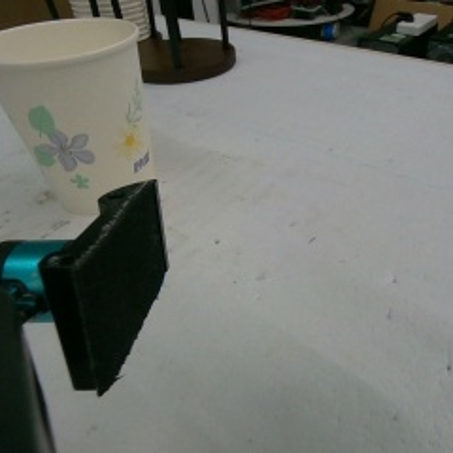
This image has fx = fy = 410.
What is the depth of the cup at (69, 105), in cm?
18.2
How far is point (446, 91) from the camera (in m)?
0.331
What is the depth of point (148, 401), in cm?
13.3
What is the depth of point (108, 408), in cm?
13.2
